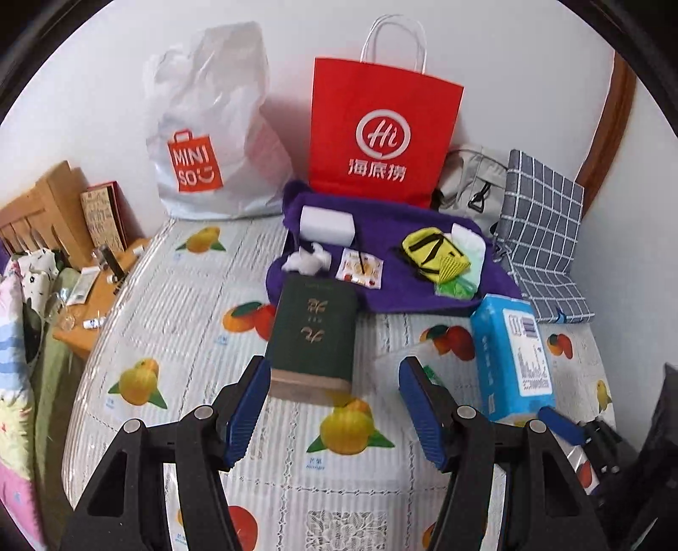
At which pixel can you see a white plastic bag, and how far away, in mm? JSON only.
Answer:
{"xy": [212, 127], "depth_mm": 259}

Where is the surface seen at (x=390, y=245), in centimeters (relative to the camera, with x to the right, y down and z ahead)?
(9.1, -8.0, 41.3)

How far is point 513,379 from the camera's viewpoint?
224 millimetres

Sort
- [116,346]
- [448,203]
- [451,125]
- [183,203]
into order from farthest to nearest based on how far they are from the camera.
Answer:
1. [448,203]
2. [183,203]
3. [451,125]
4. [116,346]

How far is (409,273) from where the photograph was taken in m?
0.378

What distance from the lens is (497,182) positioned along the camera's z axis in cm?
38.2

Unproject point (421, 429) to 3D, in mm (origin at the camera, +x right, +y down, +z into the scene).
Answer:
(32, 50, 83)

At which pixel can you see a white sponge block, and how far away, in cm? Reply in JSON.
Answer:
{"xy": [326, 223], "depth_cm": 37.5}

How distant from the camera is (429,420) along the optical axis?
7.8cm

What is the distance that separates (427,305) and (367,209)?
0.216 m

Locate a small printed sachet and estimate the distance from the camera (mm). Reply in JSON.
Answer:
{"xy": [360, 269], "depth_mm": 364}

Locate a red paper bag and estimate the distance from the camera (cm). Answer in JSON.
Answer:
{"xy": [382, 132], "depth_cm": 34.3}

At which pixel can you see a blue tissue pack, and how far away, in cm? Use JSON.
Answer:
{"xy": [511, 352], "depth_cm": 24.4}

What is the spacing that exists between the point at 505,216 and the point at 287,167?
1.267 ft

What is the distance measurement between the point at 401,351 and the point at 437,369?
0.166ft

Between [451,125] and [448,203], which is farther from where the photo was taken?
[448,203]

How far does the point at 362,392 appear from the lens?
26.6cm

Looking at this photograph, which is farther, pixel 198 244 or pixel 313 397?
pixel 198 244

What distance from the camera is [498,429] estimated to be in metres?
0.067

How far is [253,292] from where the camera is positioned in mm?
330

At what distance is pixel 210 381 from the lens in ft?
0.826

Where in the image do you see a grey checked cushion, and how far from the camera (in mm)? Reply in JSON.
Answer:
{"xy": [543, 237], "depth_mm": 389}
